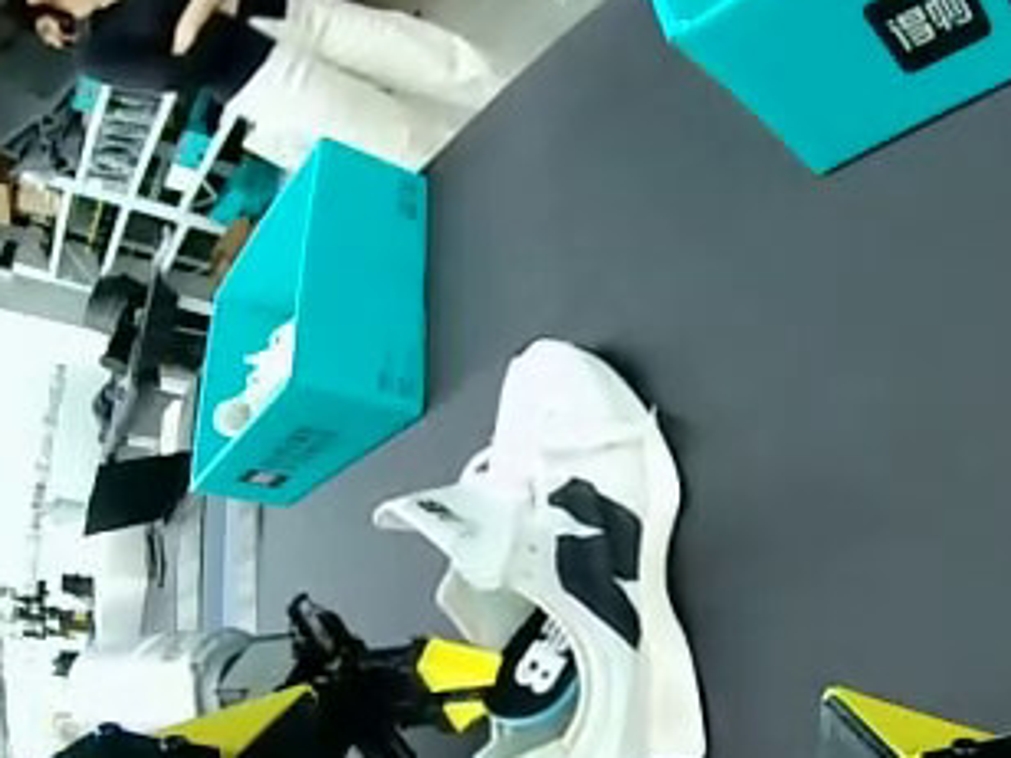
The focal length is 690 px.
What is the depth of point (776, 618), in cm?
34.7
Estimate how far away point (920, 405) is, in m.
0.308
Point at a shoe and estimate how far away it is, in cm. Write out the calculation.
Pixel: (556, 526)
Opposite edges: (450, 618), (669, 532)
Apparent span = sqrt((669 - 450)^2 + (618 - 532)^2) = 235 px
True span ≈ 13.6 cm
Distance = focal length * true span / apparent span = 690 * 13.6 / 235 = 39.9 cm
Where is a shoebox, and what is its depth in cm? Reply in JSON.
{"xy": [336, 264], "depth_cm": 61.7}
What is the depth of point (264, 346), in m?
0.902
